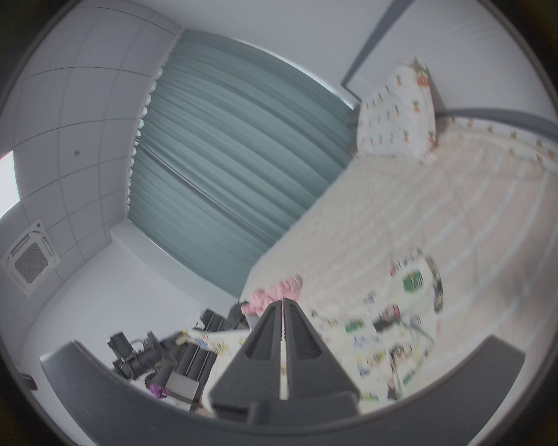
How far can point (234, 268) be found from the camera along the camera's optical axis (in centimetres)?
223.0

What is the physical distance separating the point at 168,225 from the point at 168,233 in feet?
0.517

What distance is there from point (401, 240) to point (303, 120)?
137.3 centimetres

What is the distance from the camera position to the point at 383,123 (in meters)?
0.547

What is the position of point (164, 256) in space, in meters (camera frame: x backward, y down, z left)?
(-2.299, 0.616, 2.070)

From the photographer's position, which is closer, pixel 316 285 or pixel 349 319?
pixel 349 319

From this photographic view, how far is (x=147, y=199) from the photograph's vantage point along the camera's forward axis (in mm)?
1895

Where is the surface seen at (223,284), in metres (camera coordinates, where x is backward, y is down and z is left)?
(-2.479, 1.103, 0.992)

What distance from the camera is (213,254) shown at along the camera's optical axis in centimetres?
215.7

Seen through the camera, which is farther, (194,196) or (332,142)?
(194,196)

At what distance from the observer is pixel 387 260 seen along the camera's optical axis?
1.166 ft

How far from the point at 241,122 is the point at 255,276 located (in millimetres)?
1557

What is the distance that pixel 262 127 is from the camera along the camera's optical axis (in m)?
1.326

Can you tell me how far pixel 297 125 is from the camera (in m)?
1.283

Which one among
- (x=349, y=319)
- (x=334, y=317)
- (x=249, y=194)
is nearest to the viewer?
(x=349, y=319)

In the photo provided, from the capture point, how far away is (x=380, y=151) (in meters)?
0.634

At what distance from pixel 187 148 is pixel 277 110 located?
1119mm

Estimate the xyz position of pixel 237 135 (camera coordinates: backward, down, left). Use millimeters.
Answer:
(-1389, -905, 426)

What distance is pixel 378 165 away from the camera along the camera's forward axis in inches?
25.76

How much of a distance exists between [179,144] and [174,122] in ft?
0.924

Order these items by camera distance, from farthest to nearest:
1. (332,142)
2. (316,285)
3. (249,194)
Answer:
(249,194), (332,142), (316,285)

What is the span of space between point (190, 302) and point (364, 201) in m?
2.846

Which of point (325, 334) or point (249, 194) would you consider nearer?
point (325, 334)
